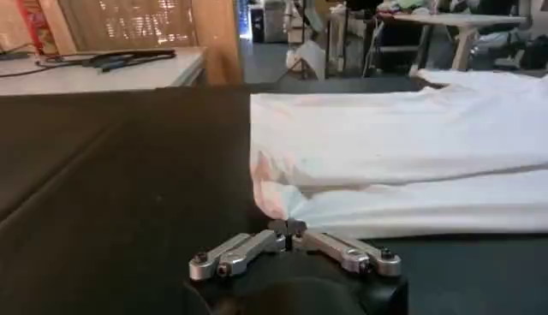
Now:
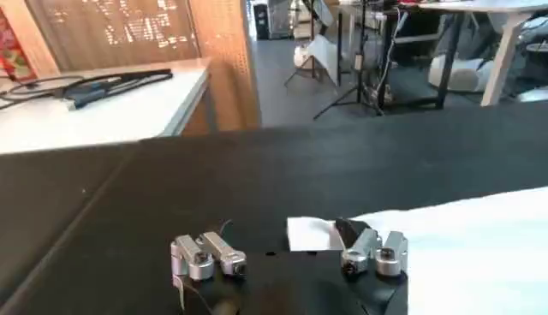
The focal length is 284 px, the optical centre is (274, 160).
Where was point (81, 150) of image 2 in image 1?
[114, 92]
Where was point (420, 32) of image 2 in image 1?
[403, 43]
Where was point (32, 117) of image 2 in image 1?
[69, 76]
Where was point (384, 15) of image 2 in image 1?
[364, 23]
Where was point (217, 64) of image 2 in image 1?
[213, 54]
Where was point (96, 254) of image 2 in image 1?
[137, 128]
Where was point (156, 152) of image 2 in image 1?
[167, 94]
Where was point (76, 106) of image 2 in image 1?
[103, 71]
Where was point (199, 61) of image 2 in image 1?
[197, 48]
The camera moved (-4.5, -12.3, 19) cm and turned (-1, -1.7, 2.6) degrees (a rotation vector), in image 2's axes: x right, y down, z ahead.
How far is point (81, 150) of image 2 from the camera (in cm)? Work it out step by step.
Same point in image 1: (114, 92)
Lens distortion: small
With the camera's turn undone = (114, 92) rotated by (1, 1.7, -2.6) degrees = (121, 95)
Disparity in y = 95 - 150 = -55 px
Pixels from centre = 95 - 160 = -65 px
Depth = (focal length * move down - pixels from centre * move ahead) / disparity = (284 * (-12.3) - (-65) * 19) / (-55) = (-3493.2 - (-1235)) / (-55) = -2258.2 / (-55) = 41.1 cm
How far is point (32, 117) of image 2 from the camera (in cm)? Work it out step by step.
Same point in image 1: (69, 76)
Lens distortion: small
With the camera's turn undone = (69, 76) rotated by (1, 1.7, -2.6) degrees = (77, 81)
Disparity in x = 77 - 32 = 45 px
Pixels from centre = 77 - 274 = -197 px
Depth = (focal length * move right - pixels from centre * move ahead) / disparity = (284 * (-4.5) - (-197) * 19) / 45 = (-1278 - (-3743)) / 45 = 2465 / 45 = 54.8 cm
